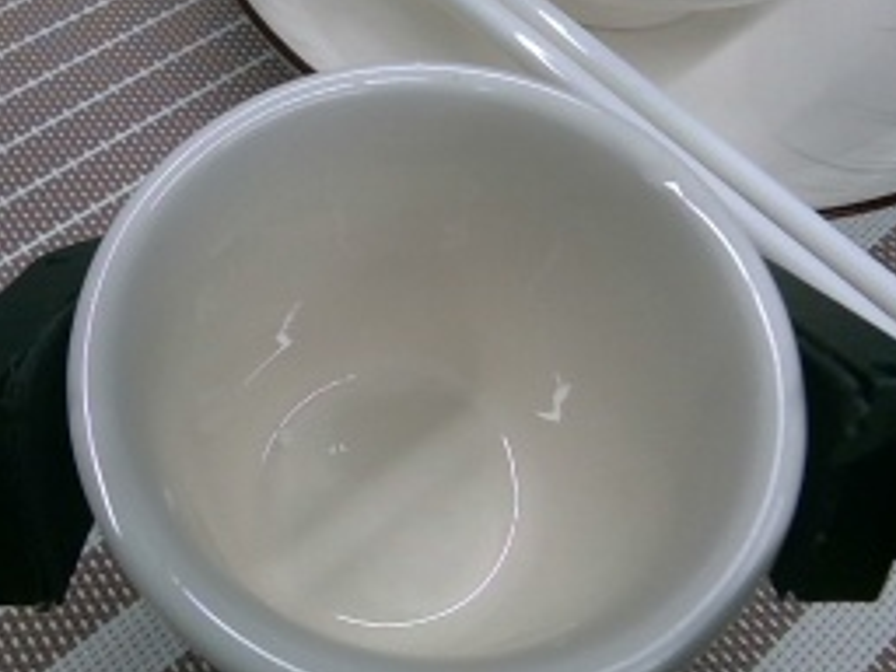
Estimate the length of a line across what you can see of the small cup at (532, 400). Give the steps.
Physical size: about 7.4 cm
Edge pixels: (68, 400), (803, 400)
Size in pixels = 803 - 68 = 735 px
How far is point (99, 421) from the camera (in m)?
0.074
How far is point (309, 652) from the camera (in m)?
0.062
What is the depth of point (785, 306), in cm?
8.4
